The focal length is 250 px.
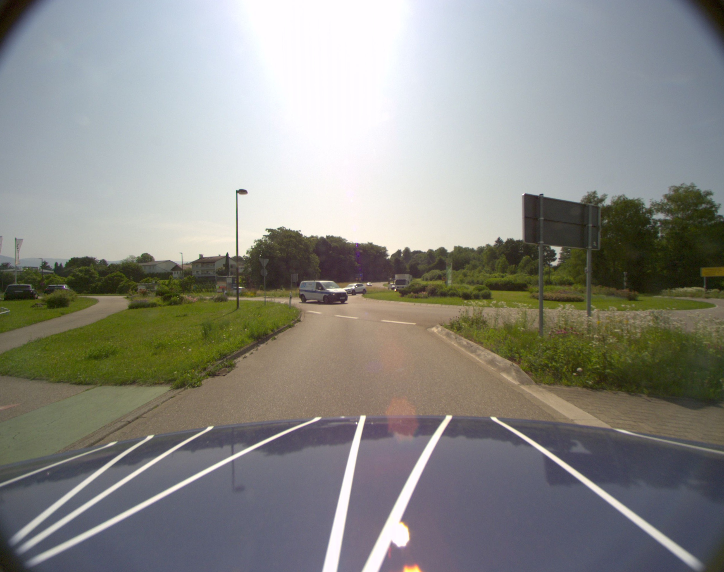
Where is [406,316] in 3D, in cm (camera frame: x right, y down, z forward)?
(214, 137, 1267)

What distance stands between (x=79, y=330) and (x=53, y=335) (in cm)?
76

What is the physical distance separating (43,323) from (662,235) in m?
74.9

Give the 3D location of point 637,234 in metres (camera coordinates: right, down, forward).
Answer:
(48.61, -9.58, 45.07)

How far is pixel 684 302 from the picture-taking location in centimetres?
1829

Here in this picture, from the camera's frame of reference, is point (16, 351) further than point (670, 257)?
No

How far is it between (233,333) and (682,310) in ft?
77.6

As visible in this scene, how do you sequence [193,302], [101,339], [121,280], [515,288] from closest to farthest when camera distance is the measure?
[101,339], [193,302], [515,288], [121,280]

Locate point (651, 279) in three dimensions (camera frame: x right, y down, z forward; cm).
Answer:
(5142, -173, 4542)

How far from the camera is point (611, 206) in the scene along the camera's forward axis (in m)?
43.6

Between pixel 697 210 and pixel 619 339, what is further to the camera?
pixel 697 210

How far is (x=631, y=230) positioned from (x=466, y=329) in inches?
2211

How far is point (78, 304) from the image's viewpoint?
72.8 feet

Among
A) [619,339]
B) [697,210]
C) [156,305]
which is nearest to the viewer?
[619,339]

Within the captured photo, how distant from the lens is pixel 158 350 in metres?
6.40

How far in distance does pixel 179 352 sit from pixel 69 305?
22271 millimetres

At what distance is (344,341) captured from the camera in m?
7.57

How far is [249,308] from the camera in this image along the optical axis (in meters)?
18.3

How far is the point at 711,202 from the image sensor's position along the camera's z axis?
3963 cm

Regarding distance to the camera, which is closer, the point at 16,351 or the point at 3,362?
the point at 3,362

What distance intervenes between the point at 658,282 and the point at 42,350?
72185 mm

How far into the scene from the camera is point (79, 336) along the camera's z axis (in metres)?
9.82

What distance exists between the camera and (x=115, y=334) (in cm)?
1053
